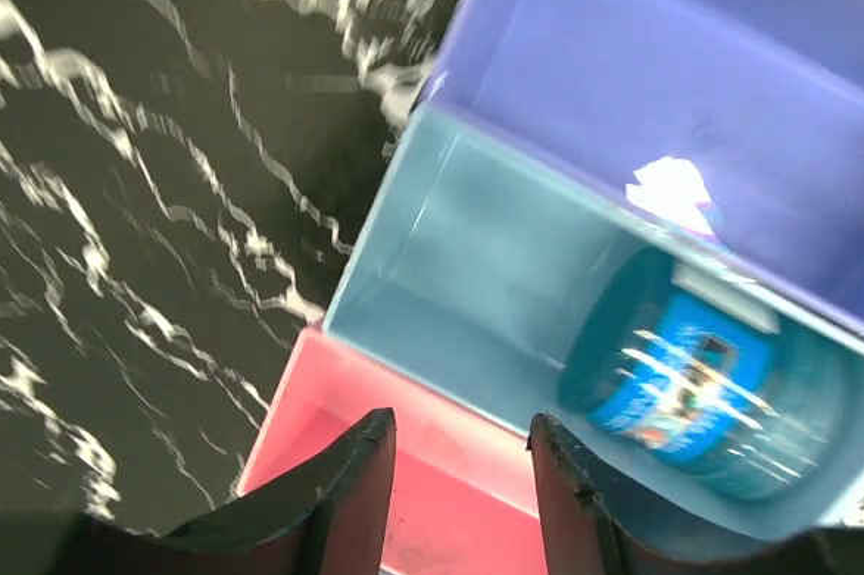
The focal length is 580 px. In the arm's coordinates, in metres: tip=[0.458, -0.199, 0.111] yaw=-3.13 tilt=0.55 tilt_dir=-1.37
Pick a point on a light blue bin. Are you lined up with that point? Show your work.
Light blue bin: at (486, 255)
Spot straight below the gripper: (492, 315)
Error right in the image ≈ -0.003 m
Error up in the image ≈ 0.025 m
Image right, in the arm's axes = (cos(yaw), sin(yaw)) = (cos(-3.13), sin(-3.13)) = (-1.000, -0.012)
Image up, in the arm's axes = (-sin(yaw), cos(yaw)) = (0.012, -1.000)
Move = error right × image right + error up × image up = -0.003 × (-1.000, -0.012) + 0.025 × (0.012, -1.000) = (0.003, -0.025) m
Target = tip + move = (0.458, -0.199) + (0.003, -0.025) = (0.461, -0.224) m
Distance to move = √(0.003² + (-0.025)²) = 0.025 m
Lined up (within 0.02 m)? 0.025 ≥ 0.02, so no
